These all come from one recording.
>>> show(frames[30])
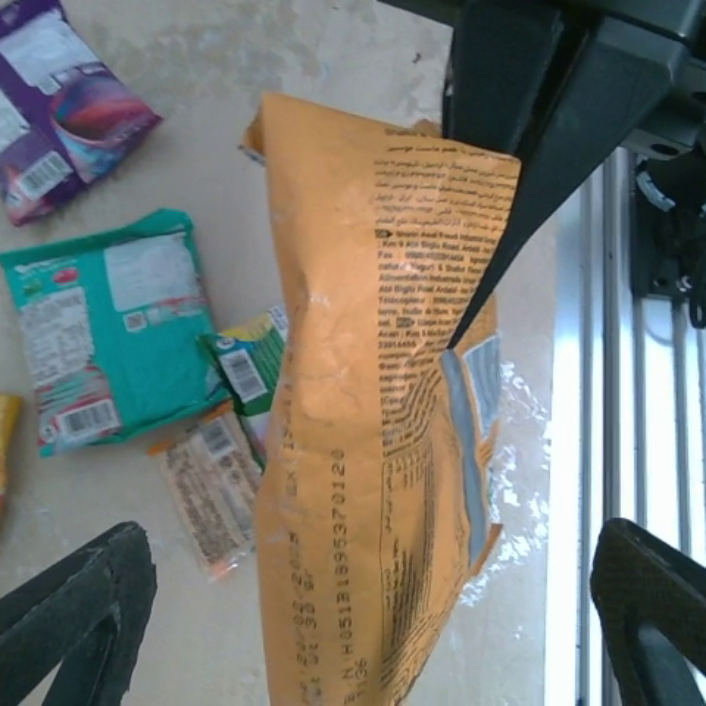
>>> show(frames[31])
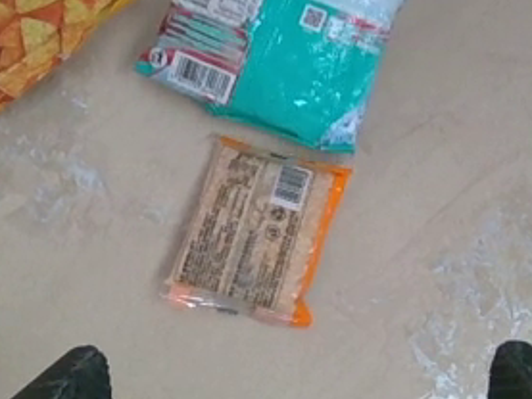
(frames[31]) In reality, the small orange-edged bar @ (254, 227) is 72 mm wide.
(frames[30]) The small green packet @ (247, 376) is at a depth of 368 mm.
